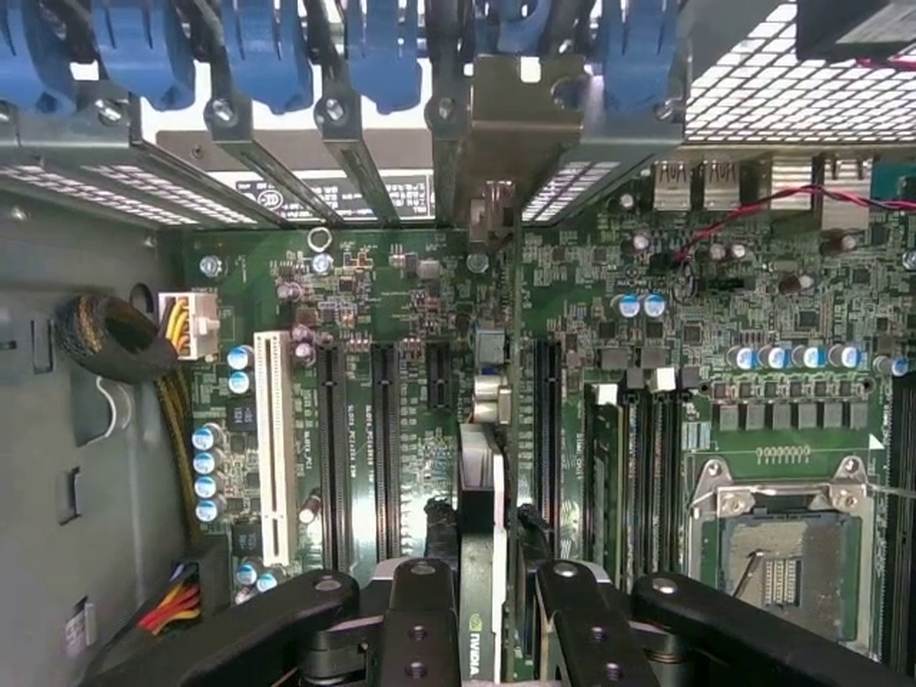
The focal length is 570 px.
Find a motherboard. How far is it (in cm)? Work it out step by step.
Pixel: (689, 414)
Edges: (194, 402), (892, 434)
Span in the image = √((892 − 194)² + (434 − 402)²) = 699 px
True span ≈ 27.5 cm
Distance = focal length × true span / span in the image = 570 × 27.5 / 699 = 22.4 cm
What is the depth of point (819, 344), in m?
0.22
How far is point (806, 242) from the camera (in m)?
0.22
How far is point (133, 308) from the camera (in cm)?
17.7
